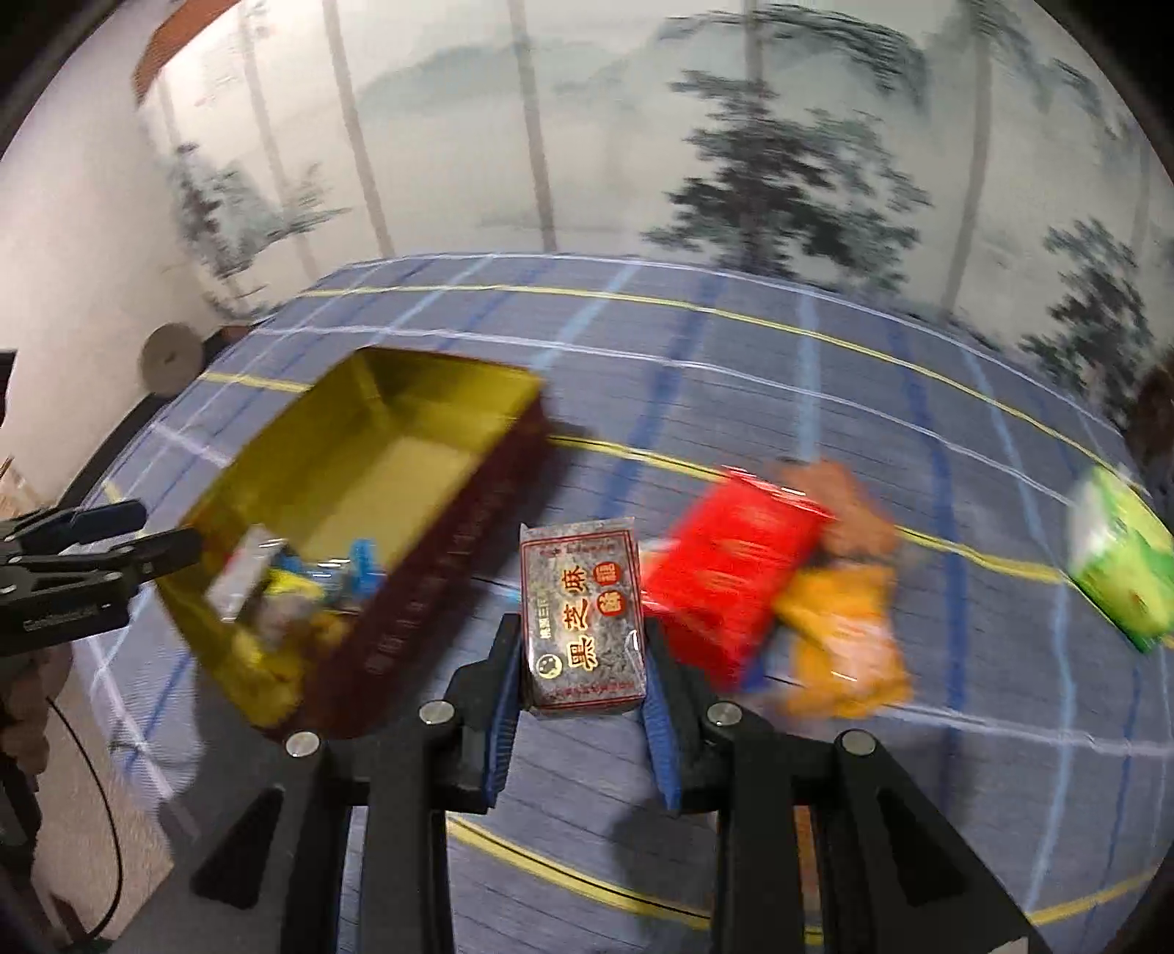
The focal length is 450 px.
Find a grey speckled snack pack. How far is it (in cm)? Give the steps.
Location: (583, 620)
Edge pixels: (523, 619), (641, 614)
Span in the image = √((641 − 523)² + (619 − 614)²) = 118 px
True span ≈ 2.9 cm
Depth = focal length × true span / span in the image = 450 × 2.9 / 118 = 11.1 cm
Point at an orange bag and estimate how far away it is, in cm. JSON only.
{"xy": [844, 647], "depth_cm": 15.2}
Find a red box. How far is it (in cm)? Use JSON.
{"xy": [726, 572], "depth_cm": 18.0}
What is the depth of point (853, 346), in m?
0.343
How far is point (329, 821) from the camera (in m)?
0.053
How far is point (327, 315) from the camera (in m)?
0.498
